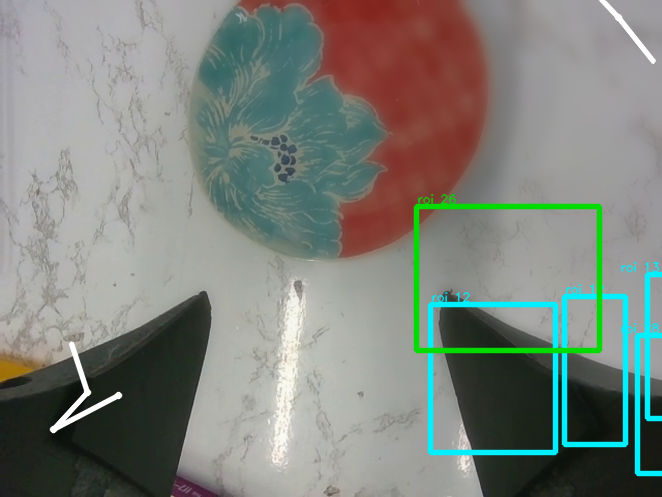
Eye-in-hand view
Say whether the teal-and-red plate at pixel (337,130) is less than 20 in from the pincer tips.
Yes.
